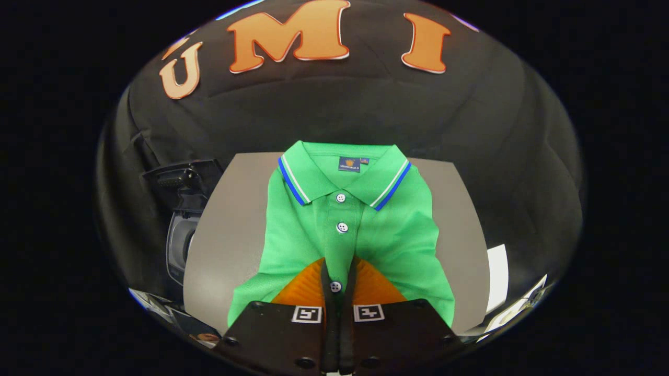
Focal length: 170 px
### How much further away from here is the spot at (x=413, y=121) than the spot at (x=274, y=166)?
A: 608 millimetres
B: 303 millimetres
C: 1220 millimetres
B

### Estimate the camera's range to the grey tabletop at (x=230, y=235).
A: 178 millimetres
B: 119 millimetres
A

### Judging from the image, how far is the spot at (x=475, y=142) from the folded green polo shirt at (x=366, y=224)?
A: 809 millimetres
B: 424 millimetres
A

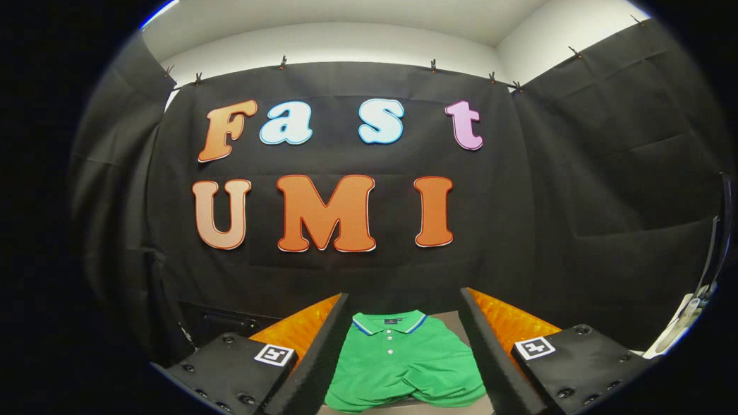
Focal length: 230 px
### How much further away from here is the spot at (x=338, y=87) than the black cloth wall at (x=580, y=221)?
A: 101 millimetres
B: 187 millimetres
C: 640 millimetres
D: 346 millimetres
D

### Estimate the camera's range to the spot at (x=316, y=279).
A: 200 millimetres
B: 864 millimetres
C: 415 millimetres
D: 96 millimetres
B

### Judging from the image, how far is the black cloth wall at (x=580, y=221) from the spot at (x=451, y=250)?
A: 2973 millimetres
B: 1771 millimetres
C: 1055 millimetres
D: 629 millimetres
D

